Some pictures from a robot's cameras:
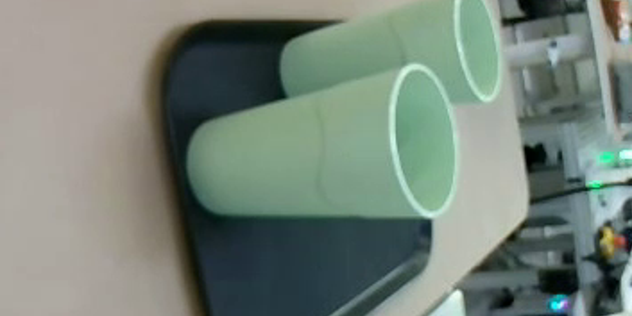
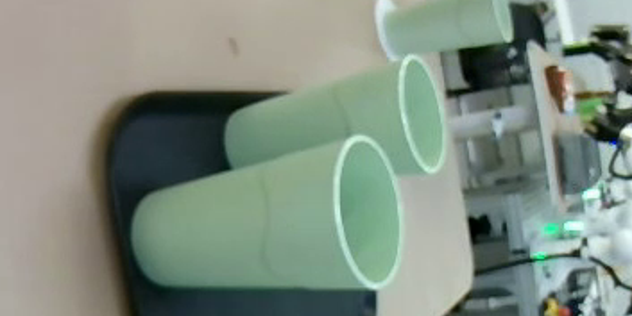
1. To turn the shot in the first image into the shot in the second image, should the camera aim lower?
No
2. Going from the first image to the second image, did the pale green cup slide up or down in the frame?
Down
